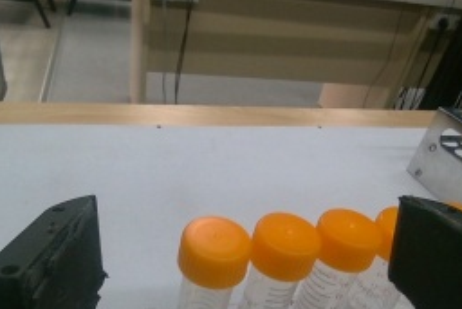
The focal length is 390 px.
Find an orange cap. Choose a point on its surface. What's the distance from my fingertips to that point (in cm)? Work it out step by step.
Where the fingertips would meet: at (240, 219), depth ≈ 11.2 cm
Orange cap: at (215, 244), depth ≈ 11.0 cm
Ahead = object depth - fingertip depth = 11.0 - 11.2 = -0.2 cm
Right of the fingertips ≈ -0.7 cm
Down from the fingertips ≈ 0.7 cm
Straight-line distance = √(ahead² + right² + down²) = √((-0.2)² + (-0.7)² + 0.7²) = 1.0 cm
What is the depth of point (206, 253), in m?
0.108
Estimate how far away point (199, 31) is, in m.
1.482
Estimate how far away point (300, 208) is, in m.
0.344
